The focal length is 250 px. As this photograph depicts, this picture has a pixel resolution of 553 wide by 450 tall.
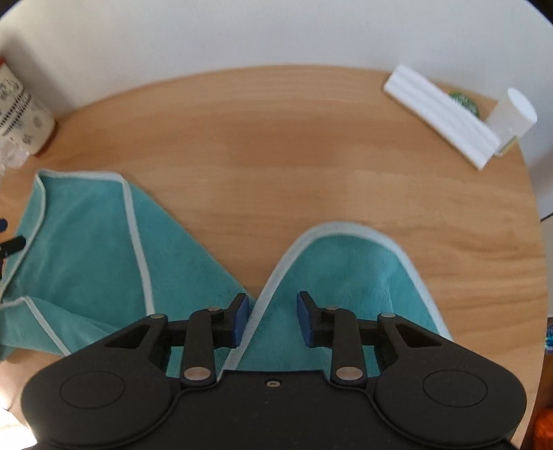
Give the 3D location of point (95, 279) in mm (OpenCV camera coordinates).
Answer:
(-156, 35, 196)

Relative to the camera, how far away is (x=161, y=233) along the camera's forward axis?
19.8 cm

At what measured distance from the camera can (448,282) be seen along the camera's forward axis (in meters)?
0.18

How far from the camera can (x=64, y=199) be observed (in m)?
0.23

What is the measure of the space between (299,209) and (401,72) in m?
0.19

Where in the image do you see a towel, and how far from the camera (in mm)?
(346,263), 176 mm

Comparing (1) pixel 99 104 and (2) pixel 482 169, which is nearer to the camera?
(2) pixel 482 169

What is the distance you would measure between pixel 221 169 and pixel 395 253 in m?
0.16

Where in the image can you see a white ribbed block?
[442, 118]

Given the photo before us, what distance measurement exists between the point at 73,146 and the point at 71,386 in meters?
0.36

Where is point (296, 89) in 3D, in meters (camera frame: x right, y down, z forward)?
(0.024, -0.150, 0.233)

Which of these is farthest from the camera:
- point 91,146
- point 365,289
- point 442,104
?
point 91,146

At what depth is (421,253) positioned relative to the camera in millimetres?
184

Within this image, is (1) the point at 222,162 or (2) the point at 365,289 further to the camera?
(1) the point at 222,162

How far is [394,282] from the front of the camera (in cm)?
16.6

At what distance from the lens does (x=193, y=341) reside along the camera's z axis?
0.07 metres

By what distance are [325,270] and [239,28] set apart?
241mm

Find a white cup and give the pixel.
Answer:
(512,114)

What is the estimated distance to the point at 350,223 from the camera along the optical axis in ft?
0.60

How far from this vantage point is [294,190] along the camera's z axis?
0.21m
